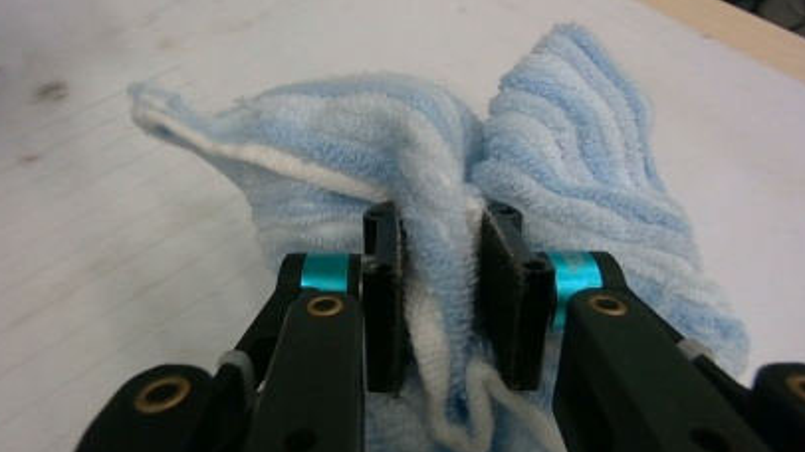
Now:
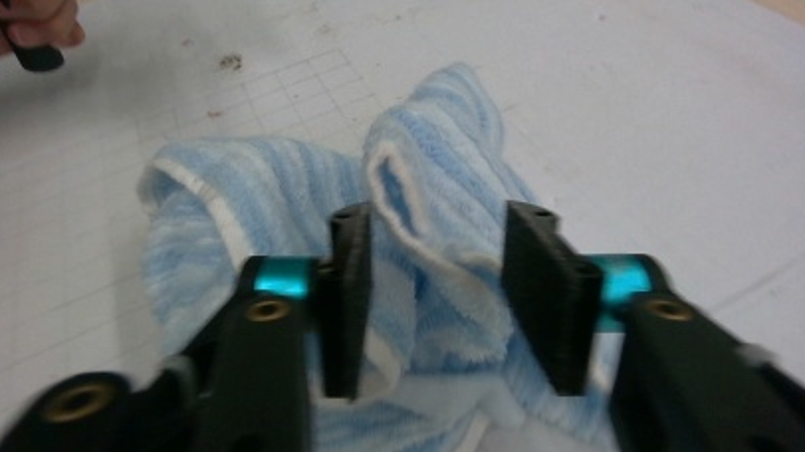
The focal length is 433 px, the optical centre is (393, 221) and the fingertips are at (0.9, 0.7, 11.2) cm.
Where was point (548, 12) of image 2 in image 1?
[407, 7]
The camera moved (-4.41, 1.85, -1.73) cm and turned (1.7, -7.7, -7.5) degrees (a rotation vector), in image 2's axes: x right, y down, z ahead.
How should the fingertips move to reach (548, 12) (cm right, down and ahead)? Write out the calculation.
Same point in image 1: (407, 7)
Lens distortion: small
With the camera's turn undone = (407, 7) rotated by (-1.7, 7.7, 7.5) degrees = (492, 27)
Shift in x = 492 − 548 = -56 px
Pixels from centre = 492 − 393 = 99 px
Depth = (focal length × move right − pixels from centre × move ahead) / shift = (433 × (-4.41) − 99 × (-1.73)) / (-56) = (-1909.53 − (-171.27)) / (-56) = -1738.26 / (-56) = 31.0 cm
Right of the camera = (x − centre x) × depth / focal length = (548 − 393) × 31.0 / 433 = 11.1 cm
Down from the camera = (y − centre y) × depth / focal length = (12 − 221) × 31.0 / 433 = -15.0 cm
From the fingertips = (right, down, depth) − fingertips = (11.1, -15.0, 31.0) − (0.9, 0.7, 11.2) = (10.2, -15.7, 19.8) cm
Would closing now pinch that exact spot? no
